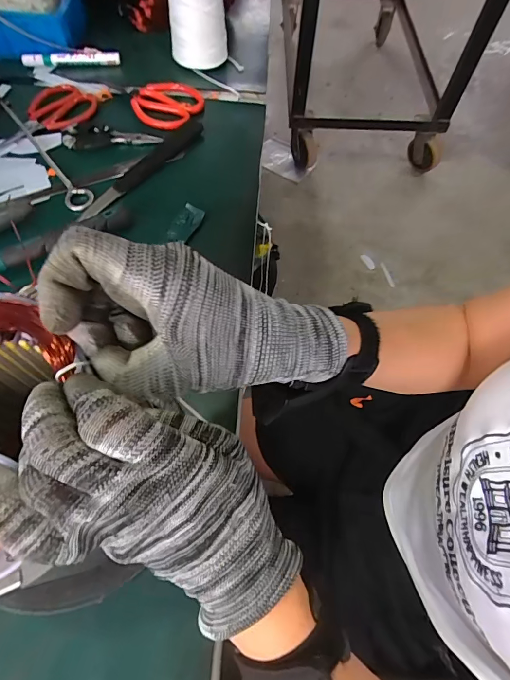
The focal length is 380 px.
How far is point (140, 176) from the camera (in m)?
0.48
